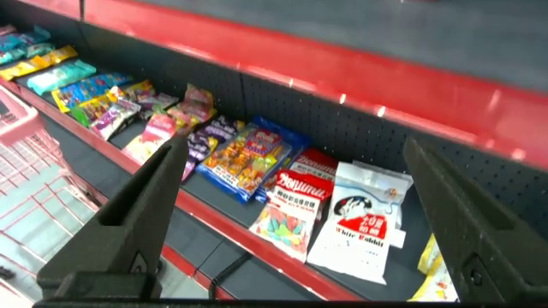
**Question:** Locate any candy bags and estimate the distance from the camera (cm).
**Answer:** (248, 158), 67.6 cm

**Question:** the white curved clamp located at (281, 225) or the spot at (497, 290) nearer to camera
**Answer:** No white curved clamp visible.

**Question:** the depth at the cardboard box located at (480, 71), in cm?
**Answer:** Not in view.

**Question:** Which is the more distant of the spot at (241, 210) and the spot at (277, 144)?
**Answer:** The spot at (277, 144).

